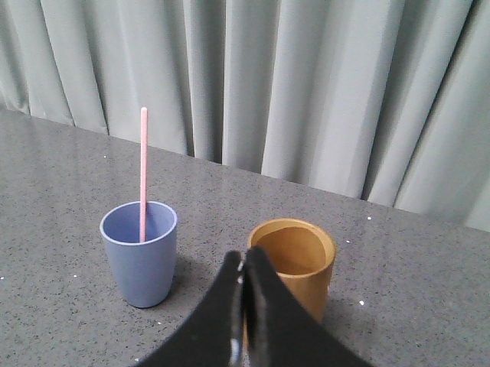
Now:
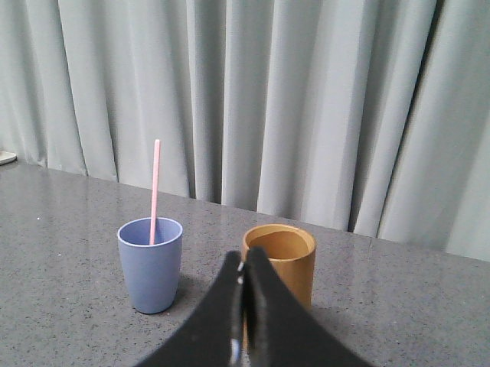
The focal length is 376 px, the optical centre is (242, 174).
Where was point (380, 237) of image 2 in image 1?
[398, 206]
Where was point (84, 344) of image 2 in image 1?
[70, 347]
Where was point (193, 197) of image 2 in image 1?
[191, 155]
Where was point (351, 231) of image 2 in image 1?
[365, 198]
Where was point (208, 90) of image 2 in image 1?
[207, 32]
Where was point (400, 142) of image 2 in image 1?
[432, 103]
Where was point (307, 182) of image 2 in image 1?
[319, 143]
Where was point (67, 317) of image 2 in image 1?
[51, 312]
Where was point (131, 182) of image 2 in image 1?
[122, 134]
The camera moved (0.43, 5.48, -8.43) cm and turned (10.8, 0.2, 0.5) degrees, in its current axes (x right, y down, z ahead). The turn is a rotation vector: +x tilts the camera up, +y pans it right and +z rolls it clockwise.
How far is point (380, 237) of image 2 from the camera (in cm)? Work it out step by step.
Same point in image 1: (398, 206)
Lens distortion: small
Without the rotation = (398, 206) rotated by (-10.8, -0.2, -0.5) degrees = (402, 278)
Disparity in y = 278 - 237 = 41 px
Pixels from centre = 278 - 174 = 104 px
Depth = (focal length * move down - pixels from centre * move ahead) / disparity = (376 * 5.48 - 104 * (-8.43)) / 41 = (2060.48 - (-876.72)) / 41 = 2937.2 / 41 = 71.6 cm
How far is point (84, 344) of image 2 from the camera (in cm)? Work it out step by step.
Same point in image 1: (70, 347)
Lens distortion: small
Without the rotation = (70, 347) rotated by (-10.8, -0.2, -0.5) degrees = (50, 444)
Disparity in y = 444 - 344 = 100 px
Pixels from centre = 444 - 174 = 270 px
Depth = (focal length * move down - pixels from centre * move ahead) / disparity = (376 * 5.48 - 270 * (-8.43)) / 100 = (2060.48 - (-2276.1)) / 100 = 4336.58 / 100 = 43.4 cm
